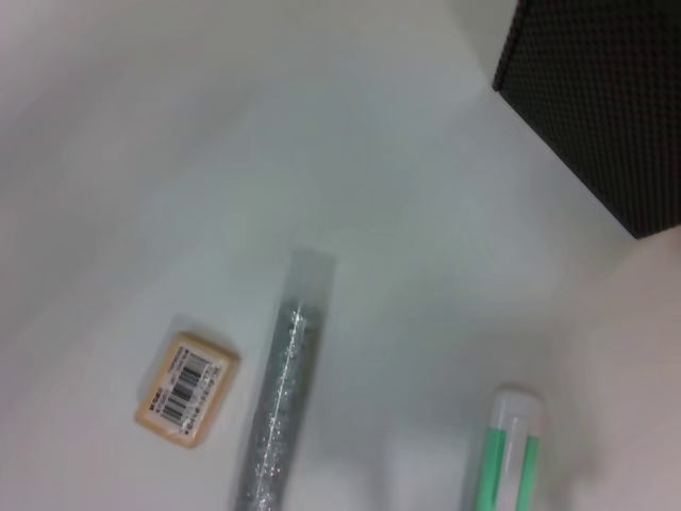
1. Would you say the pen holder or the grey stick is farther from the camera?
It would be the grey stick.
2. Quick check: width of the eraser?
About 24 mm.
3. What length does the eraser have?
34 mm or so.
4. If you measured straight from the eraser at (186,385) to the grey stick at (283,405) with a ruler, what would you get?
approx 33 mm
